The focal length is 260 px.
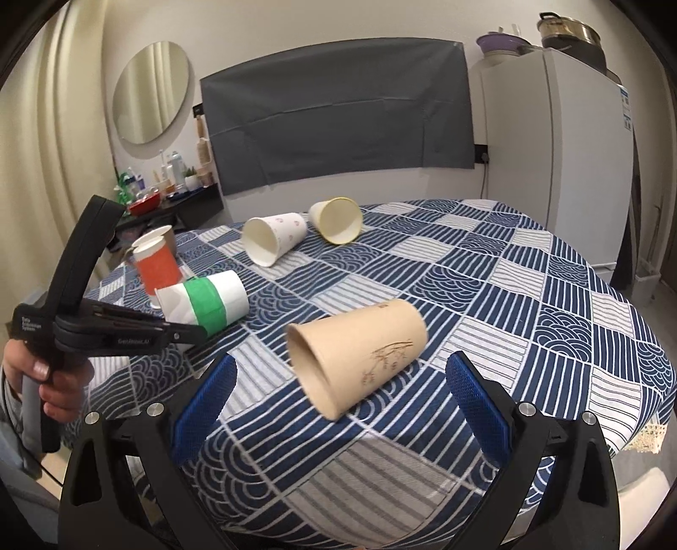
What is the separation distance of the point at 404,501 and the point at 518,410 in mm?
96

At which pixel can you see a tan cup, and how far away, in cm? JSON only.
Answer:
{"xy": [360, 351], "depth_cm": 15.1}

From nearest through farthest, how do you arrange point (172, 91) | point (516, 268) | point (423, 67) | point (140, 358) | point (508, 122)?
point (140, 358), point (516, 268), point (508, 122), point (423, 67), point (172, 91)

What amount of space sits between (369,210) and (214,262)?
33.7 cm

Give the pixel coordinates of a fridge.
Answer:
(558, 160)

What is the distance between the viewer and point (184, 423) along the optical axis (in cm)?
6.2

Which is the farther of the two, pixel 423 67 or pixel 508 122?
pixel 423 67

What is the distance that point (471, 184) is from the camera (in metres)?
0.99

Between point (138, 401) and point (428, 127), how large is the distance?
1183 mm

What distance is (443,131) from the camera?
89.2cm

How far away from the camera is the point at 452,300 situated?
261 millimetres

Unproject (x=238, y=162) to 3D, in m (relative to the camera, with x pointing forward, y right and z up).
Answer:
(1.020, -0.443, 0.534)

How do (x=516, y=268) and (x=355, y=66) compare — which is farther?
(x=355, y=66)

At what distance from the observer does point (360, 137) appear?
941 mm

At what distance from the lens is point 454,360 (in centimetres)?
10.4

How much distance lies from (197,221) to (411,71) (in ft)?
3.55

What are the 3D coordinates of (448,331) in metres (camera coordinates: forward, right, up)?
(0.223, 0.103, -0.046)

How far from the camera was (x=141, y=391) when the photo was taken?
0.624 ft

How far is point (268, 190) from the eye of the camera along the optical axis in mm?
1082
